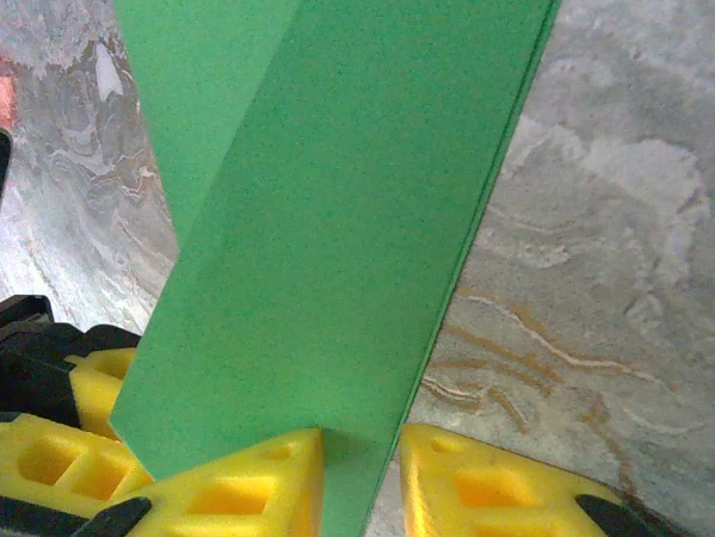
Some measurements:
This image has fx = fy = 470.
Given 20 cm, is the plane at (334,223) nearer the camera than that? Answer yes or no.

yes

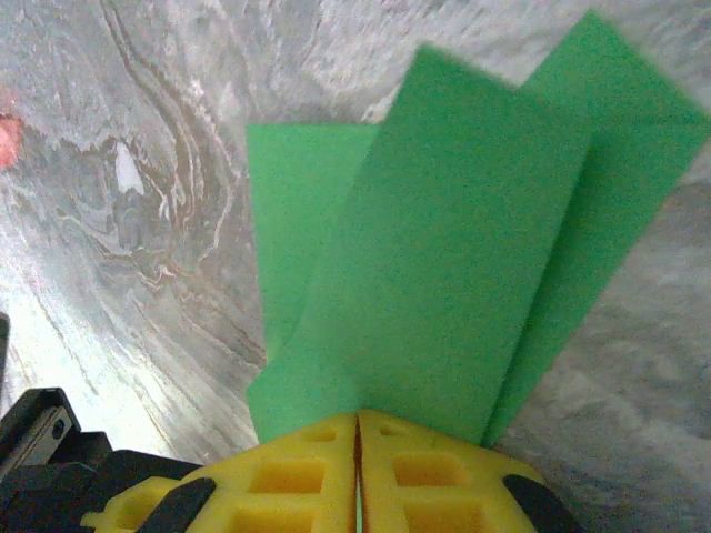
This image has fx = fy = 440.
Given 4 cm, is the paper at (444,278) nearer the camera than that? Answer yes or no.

no

